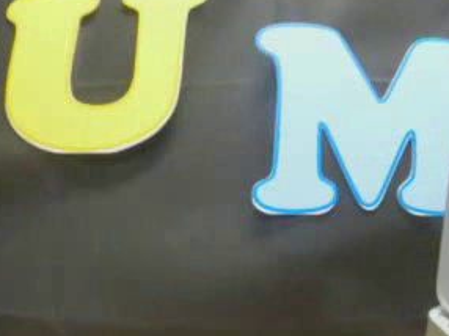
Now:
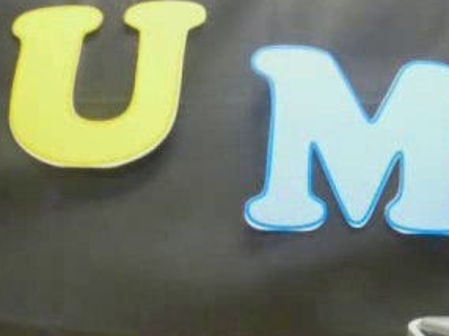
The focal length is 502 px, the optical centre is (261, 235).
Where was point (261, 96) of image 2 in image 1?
[267, 76]
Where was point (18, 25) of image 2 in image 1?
[12, 10]
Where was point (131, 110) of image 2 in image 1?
[131, 93]
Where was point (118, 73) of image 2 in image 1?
[117, 55]
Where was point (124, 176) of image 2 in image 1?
[126, 162]
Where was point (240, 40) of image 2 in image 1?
[244, 19]
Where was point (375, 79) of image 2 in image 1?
[385, 57]
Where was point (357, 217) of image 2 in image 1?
[368, 199]
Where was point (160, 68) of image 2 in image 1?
[161, 49]
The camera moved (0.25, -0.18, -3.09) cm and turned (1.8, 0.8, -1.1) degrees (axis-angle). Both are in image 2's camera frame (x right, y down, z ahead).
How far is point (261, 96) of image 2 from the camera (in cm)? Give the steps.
In image 1: (267, 76)
Lens distortion: too large to triangulate
Depth by eye ≈ 83.5 cm
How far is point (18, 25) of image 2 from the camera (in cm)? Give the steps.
In image 1: (12, 10)
Lens distortion: too large to triangulate
Depth by eye ≈ 81.9 cm
